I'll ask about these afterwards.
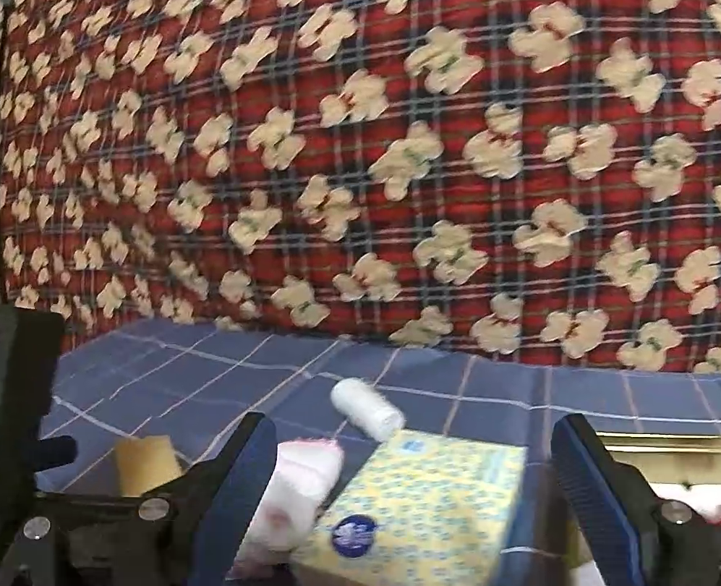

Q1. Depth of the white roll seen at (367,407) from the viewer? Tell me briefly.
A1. It's 37.2 centimeters away.

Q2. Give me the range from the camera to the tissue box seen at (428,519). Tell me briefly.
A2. That's 19.9 centimeters.

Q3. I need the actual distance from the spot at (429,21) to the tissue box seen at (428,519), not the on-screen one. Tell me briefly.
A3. It comes to 44.4 centimeters.

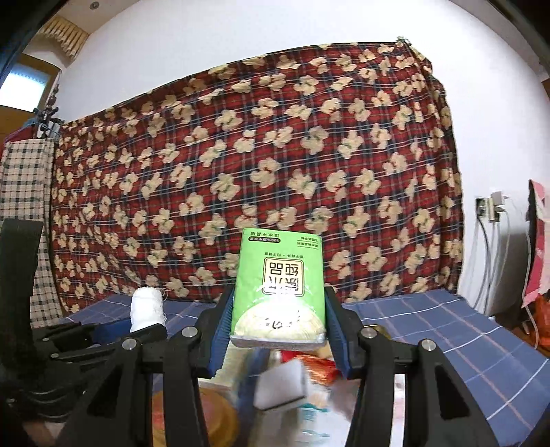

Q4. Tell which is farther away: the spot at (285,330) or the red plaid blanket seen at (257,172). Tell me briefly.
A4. Looks like the red plaid blanket seen at (257,172).

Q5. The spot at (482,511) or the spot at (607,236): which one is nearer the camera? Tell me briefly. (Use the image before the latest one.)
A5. The nearer one is the spot at (482,511).

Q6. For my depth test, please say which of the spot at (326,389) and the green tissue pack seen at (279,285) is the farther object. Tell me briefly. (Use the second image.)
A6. The spot at (326,389) is more distant.

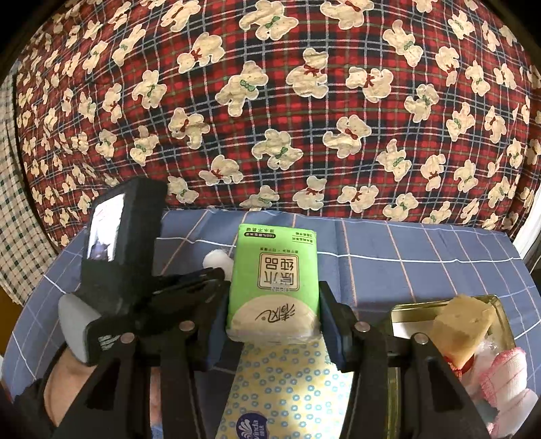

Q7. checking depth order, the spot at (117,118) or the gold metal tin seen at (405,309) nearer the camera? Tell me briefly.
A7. The gold metal tin seen at (405,309) sits closer.

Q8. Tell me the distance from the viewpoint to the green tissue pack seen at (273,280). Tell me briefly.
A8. Roughly 10.4 centimeters from the viewpoint.

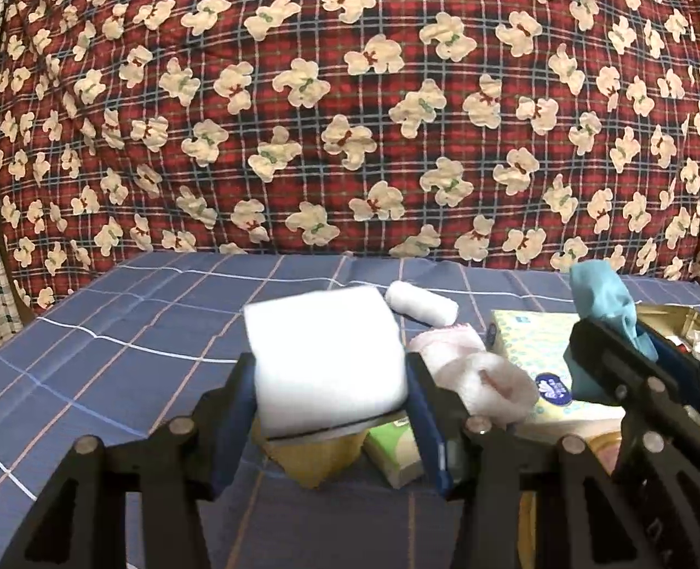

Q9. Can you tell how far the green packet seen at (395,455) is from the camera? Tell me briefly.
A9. Depth: 16.5 centimeters.

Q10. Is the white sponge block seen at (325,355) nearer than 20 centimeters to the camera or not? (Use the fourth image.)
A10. yes

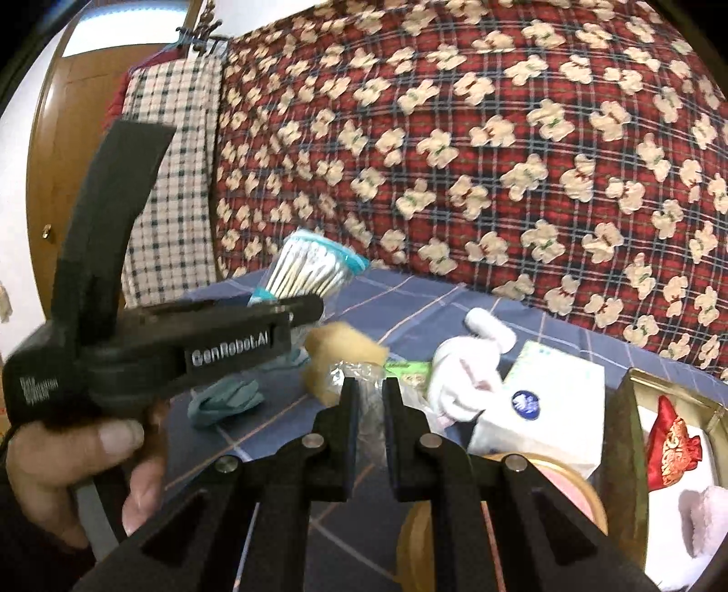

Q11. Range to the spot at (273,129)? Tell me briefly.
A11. Close to 59.2 centimeters.

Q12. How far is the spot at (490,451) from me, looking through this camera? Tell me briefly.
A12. Roughly 16.5 centimeters.

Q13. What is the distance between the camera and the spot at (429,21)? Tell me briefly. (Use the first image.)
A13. Depth: 39.7 centimeters.

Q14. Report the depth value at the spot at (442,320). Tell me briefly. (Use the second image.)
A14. Its depth is about 35.6 centimeters.

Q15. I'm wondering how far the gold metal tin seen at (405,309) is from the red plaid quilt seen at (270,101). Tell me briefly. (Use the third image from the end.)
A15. It's about 30.6 centimeters.

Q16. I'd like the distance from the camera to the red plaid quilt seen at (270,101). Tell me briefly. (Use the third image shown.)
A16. Close to 24.9 centimeters.

